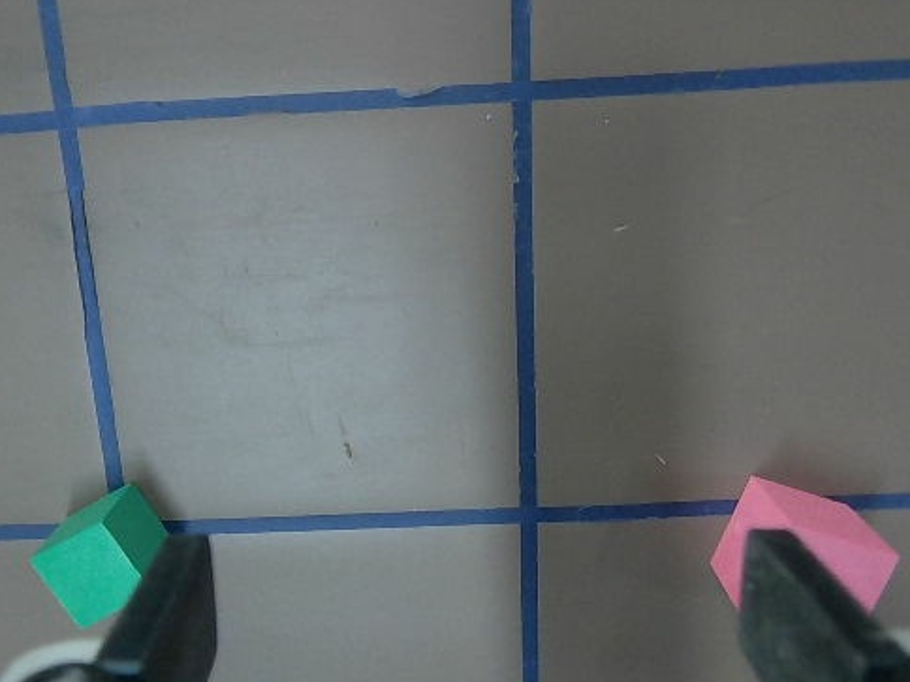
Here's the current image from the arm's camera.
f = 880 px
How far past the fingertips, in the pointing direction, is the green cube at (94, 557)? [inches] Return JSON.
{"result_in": 10.9}
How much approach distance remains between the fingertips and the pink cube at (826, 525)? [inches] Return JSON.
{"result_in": 11.1}
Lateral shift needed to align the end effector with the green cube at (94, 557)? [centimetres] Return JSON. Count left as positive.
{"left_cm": 18.6}
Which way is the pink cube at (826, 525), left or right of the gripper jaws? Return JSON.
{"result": "right"}
